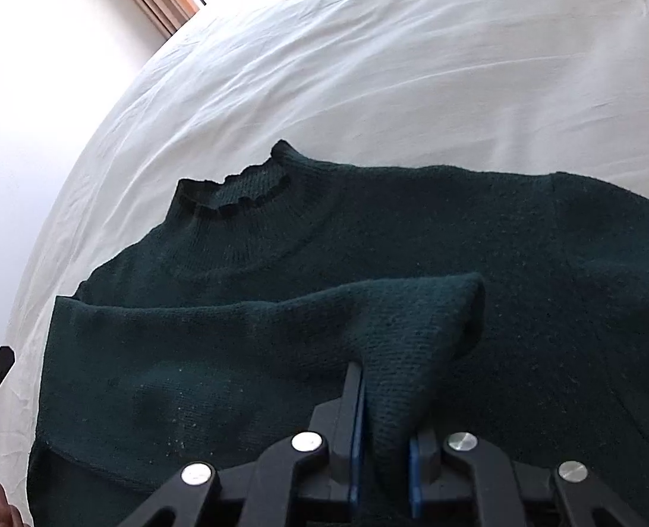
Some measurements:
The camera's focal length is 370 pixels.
**At what distance from the camera does the spot at pixel (x=365, y=25) appear?**
Approximately 0.333 m

**Is the spot at pixel (x=352, y=461) more remote from the camera than the spot at pixel (x=135, y=101)?**
No

**What distance separates the white bed sheet seen at (x=469, y=43) from the spot at pixel (x=614, y=272)?**
Approximately 0.233 m

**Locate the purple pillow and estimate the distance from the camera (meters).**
I can't spot any purple pillow.

**At which pixel can you see the dark green knit sweater, and how far away, in meters?**
(x=321, y=234), 0.190 m

